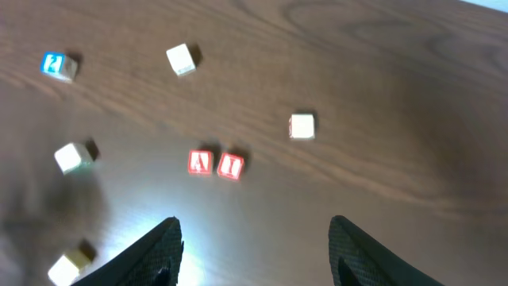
(1) If the red-faced block located at [200, 157] drifted to the left in the image and the stray block located at [302, 124] didn't move, would the two get closer horizontally?
Solution: No
(2) Taking horizontal pixel position as a number rising toward the right, does the red-faced block located at [200, 157] score higher than the stray block located at [302, 124]?
Solution: No
